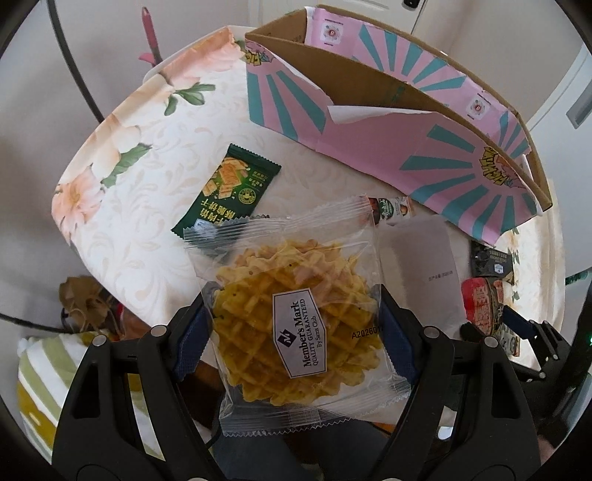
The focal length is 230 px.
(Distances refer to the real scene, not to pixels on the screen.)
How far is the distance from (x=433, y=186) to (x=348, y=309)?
0.505 ft

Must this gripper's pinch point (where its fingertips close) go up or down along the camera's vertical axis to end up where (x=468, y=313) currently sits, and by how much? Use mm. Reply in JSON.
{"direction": "down", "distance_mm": 42}

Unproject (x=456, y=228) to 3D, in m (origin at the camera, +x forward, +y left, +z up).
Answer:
(0.197, -0.168, -0.003)

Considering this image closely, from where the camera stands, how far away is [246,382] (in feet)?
0.269

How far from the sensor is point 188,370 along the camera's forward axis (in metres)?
0.066

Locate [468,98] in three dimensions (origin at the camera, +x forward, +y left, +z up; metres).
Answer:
(0.201, -0.227, 0.168)

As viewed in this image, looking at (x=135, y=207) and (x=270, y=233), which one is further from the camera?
(x=135, y=207)

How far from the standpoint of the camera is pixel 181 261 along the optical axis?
0.526 feet

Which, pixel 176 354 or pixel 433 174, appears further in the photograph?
pixel 433 174

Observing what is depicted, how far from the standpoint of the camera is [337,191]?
0.199 m

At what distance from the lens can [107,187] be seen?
177mm

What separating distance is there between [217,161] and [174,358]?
17.8 cm

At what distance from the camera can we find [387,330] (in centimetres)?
8.6

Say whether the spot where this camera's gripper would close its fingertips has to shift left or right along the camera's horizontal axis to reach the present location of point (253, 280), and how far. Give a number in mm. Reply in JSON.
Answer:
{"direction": "left", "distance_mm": 18}

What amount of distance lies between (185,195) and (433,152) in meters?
0.210

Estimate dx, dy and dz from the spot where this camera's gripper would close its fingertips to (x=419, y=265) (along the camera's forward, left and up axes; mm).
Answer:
(13, -88, 6)

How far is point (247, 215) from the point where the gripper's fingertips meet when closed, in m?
0.074

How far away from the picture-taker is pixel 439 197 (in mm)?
188

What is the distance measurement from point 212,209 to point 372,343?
5.75 inches

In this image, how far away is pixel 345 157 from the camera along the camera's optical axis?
20.2cm

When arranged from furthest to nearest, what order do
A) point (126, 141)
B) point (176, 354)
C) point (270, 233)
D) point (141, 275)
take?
point (126, 141) > point (141, 275) > point (270, 233) > point (176, 354)

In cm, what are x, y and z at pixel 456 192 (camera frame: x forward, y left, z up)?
(17.1, -14.7, 3.0)

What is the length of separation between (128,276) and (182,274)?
5.3 cm

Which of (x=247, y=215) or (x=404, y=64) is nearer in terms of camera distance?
(x=247, y=215)

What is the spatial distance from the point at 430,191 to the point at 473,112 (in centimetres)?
17.1

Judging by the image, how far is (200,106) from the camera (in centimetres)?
22.9

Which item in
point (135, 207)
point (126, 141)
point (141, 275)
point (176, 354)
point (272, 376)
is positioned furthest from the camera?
point (126, 141)
